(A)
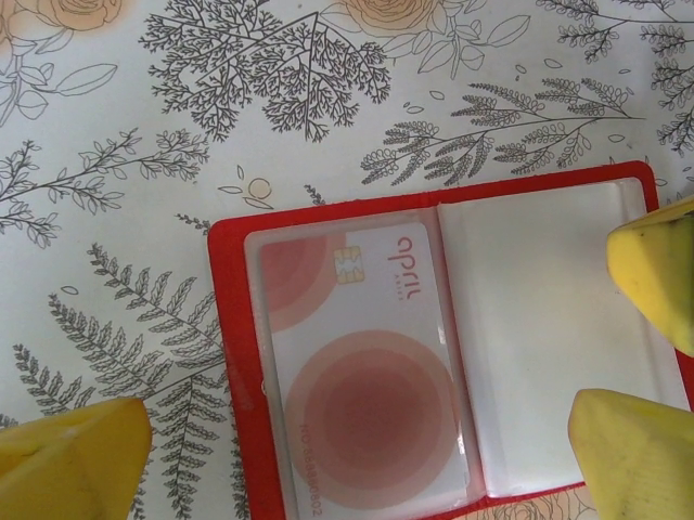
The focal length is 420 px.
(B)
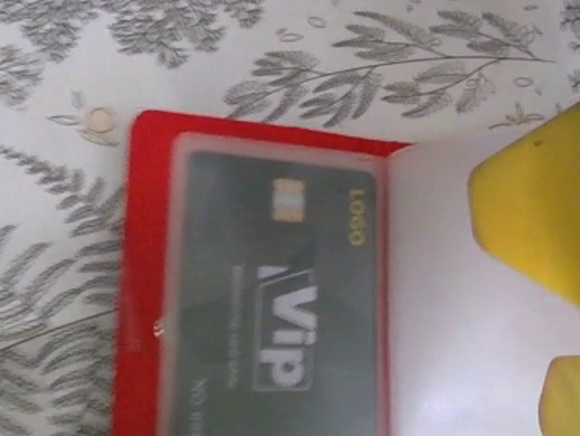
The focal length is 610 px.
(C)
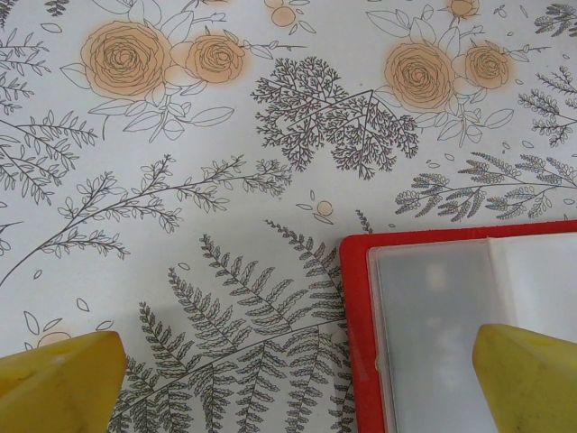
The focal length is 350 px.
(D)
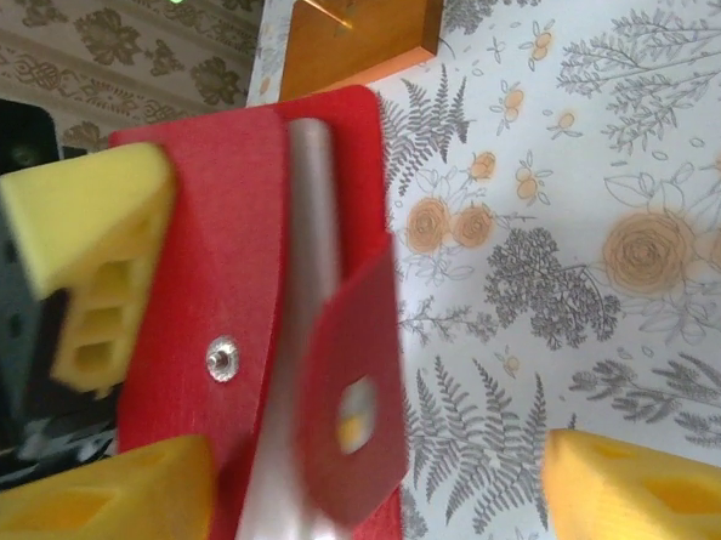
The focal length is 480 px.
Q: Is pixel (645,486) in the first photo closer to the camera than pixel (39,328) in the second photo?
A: Yes.
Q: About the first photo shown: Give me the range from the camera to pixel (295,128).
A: 14.6 centimetres.
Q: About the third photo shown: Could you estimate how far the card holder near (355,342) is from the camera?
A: 14.7 centimetres.
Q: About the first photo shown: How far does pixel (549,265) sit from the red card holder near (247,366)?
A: 10.9 centimetres.
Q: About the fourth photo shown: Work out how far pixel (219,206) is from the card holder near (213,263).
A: 1.2 centimetres.
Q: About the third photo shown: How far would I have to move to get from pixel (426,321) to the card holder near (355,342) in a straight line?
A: 3.4 centimetres.
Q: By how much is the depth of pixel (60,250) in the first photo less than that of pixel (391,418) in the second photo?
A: 3.0 centimetres.
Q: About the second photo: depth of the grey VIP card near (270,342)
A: 15.3 centimetres.
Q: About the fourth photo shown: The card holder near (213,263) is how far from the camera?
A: 10.4 centimetres.
